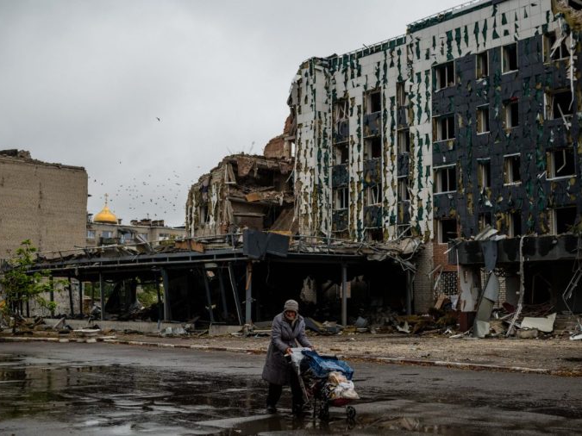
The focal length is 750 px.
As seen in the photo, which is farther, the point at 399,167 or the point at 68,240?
the point at 68,240

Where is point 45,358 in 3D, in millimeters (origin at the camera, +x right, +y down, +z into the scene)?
(-7303, 4165, 22316)

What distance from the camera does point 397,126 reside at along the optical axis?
4716cm

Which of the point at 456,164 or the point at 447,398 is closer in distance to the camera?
the point at 447,398

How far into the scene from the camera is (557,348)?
966 inches

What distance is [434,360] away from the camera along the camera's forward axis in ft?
65.5

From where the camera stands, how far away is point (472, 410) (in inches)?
428

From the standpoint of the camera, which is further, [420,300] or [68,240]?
[68,240]

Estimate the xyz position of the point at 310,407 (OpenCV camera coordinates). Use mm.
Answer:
(298, 2843, 11200)

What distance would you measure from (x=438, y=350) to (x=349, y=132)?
1103 inches

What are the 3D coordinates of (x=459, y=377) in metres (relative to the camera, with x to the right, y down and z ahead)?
(3.63, 3.43, 15.93)

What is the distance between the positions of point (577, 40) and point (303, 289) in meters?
24.8

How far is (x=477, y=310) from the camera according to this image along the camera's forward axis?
107ft

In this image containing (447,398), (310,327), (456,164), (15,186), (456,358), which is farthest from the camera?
(15,186)

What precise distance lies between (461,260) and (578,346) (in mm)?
9262

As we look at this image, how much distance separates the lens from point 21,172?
6823 centimetres

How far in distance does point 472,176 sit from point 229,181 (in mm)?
20067

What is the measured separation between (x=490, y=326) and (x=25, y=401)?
23906 millimetres

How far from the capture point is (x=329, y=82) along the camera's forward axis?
51864 mm

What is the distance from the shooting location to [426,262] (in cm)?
4448

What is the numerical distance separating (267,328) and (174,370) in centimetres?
1825

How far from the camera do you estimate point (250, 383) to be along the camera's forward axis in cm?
1496

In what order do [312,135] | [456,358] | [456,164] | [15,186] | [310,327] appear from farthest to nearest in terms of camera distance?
[15,186] > [312,135] > [456,164] > [310,327] > [456,358]
